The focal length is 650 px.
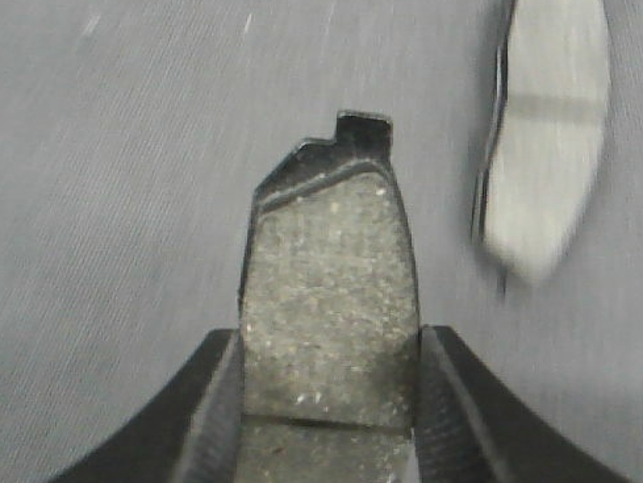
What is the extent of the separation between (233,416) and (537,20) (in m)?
0.170

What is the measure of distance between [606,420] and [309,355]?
6.03 inches

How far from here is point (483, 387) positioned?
0.097m

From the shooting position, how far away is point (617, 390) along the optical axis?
22.8 centimetres

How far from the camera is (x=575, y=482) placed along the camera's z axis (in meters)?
0.074

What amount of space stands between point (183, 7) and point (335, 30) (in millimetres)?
55

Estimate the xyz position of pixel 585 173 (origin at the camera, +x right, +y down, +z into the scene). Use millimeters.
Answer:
(86, -22, 213)

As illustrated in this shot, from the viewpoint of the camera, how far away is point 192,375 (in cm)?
9.7

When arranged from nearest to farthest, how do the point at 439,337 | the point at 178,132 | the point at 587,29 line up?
the point at 439,337 → the point at 587,29 → the point at 178,132

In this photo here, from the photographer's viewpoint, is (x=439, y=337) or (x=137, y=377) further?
(x=137, y=377)

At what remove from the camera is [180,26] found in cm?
23.1

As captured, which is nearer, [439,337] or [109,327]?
[439,337]

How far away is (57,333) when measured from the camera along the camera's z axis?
237 millimetres

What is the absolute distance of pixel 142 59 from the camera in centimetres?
23.2

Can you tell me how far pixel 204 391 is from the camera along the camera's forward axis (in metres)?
0.093

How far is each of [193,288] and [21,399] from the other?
0.073 metres

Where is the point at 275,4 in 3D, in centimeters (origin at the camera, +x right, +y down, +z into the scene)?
(-1.6, -8.4, 22.9)

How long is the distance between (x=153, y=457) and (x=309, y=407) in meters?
0.049

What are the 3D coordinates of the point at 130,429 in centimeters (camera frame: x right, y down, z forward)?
(-2.4, 2.3, 8.3)

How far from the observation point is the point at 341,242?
119mm

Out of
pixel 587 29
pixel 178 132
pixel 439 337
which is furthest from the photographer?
pixel 178 132

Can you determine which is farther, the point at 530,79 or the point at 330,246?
the point at 530,79

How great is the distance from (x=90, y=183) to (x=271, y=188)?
0.447 ft
